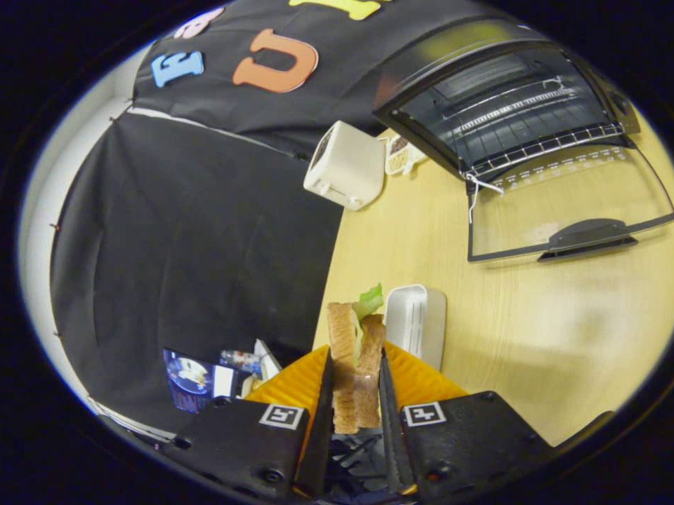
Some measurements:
Between point [409, 125] and the sandwich at [355, 365], the greater distance from the camera belongs to point [409, 125].
Comparing how far the orange plate at [424, 379] and point [552, 273] are from the camera, the farther is point [552, 273].
Point [252, 214] is more remote from the camera than the white toaster at [345, 166] by 410 mm.
